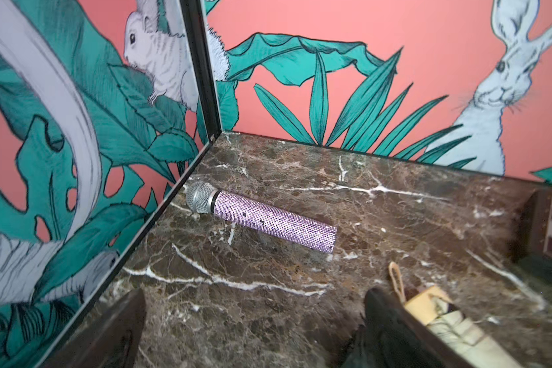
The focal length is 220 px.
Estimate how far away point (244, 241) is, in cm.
33.9
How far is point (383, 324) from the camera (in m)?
0.081
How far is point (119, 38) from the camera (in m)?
0.317
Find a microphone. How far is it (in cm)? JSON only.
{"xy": [231, 206], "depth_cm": 34.0}
